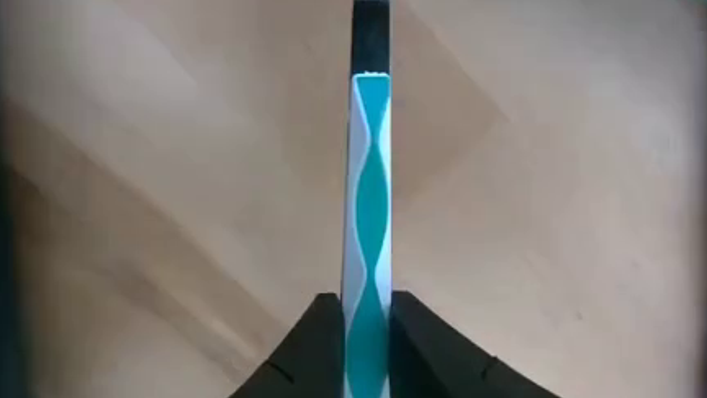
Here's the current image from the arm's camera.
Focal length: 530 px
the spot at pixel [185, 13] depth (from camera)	11.8 cm.
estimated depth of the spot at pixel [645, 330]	14.8 cm.
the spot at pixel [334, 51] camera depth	12.3 cm.
